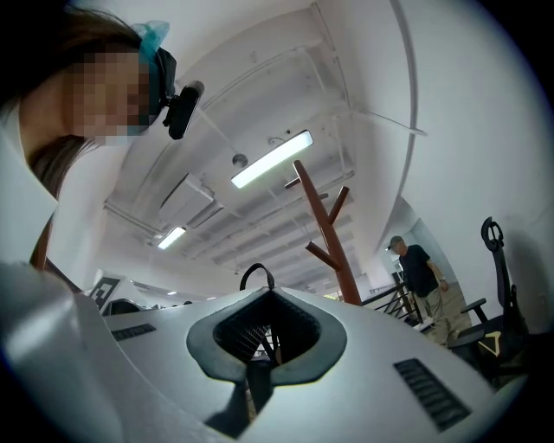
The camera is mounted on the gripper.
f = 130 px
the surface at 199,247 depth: 3.8 m.
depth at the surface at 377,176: 1.8 m.
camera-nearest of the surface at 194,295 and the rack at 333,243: The rack at 333,243.
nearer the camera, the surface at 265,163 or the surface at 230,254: The surface at 265,163.
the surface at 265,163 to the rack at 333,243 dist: 1.7 m.
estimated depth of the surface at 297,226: 3.8 m.
